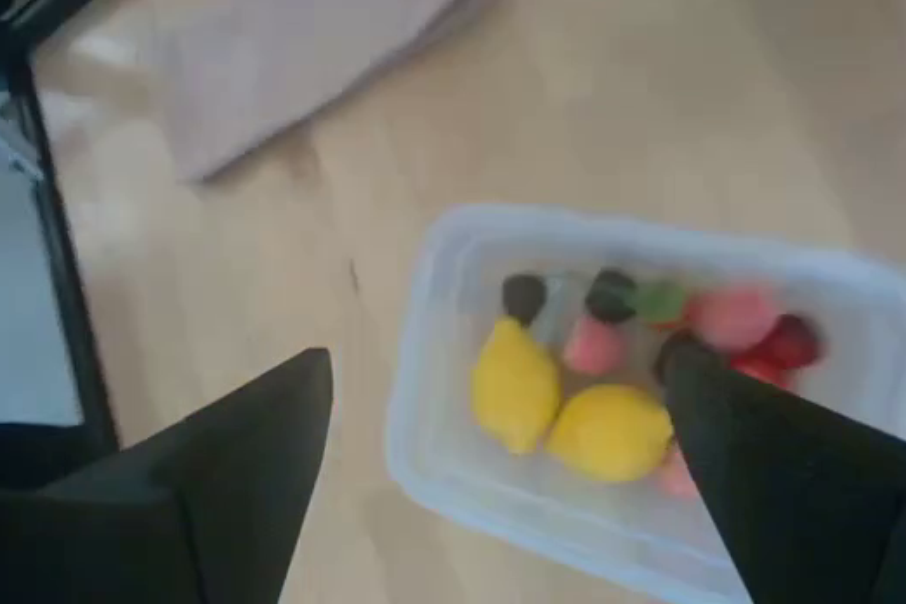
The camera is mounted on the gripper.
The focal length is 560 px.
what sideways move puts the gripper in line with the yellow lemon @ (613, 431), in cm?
5 right
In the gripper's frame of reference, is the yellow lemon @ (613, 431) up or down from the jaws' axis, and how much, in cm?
7 down
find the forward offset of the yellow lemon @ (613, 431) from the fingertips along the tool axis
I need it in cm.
9
